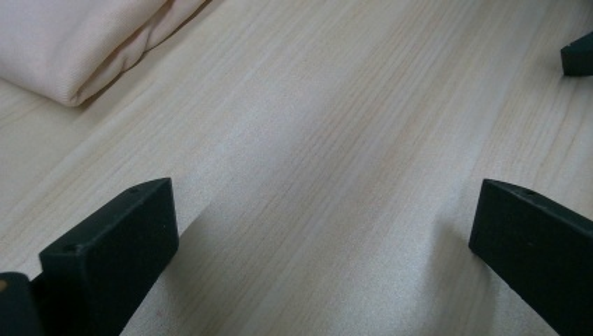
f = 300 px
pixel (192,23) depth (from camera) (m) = 0.142
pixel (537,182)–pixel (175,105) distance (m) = 0.135
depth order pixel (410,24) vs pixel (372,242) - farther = pixel (410,24)
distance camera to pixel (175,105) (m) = 0.121
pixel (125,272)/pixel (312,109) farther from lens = pixel (312,109)
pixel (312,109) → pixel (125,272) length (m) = 0.083
